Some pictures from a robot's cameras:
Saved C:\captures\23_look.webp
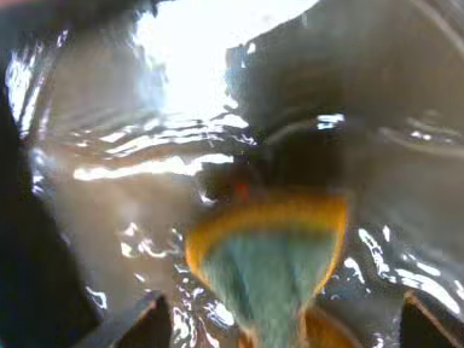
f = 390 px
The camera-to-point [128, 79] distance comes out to 13.7 centimetres.
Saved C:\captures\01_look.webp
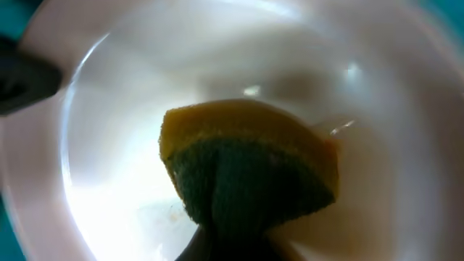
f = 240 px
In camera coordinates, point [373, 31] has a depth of 6.9 centimetres.
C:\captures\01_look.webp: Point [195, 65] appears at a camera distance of 8.9 centimetres.
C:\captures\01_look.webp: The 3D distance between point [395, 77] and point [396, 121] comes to 1.4 centimetres.
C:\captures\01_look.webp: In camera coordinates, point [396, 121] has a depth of 7.4 centimetres.
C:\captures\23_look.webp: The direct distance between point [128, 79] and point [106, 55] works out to 1.1 centimetres.
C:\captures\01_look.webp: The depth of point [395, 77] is 7.1 centimetres.
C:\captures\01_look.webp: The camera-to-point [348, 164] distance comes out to 8.2 centimetres.
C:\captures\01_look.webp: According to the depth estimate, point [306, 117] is 8.3 centimetres from the camera.
